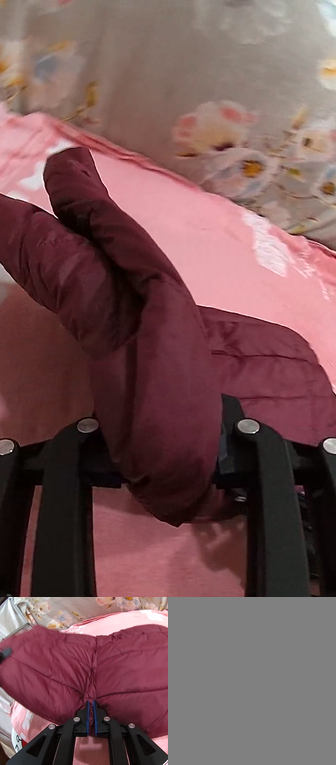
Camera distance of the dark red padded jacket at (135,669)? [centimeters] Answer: 9.7 centimeters
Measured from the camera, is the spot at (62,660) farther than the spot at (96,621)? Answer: Nope
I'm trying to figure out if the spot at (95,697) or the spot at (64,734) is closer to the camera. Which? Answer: The spot at (64,734)
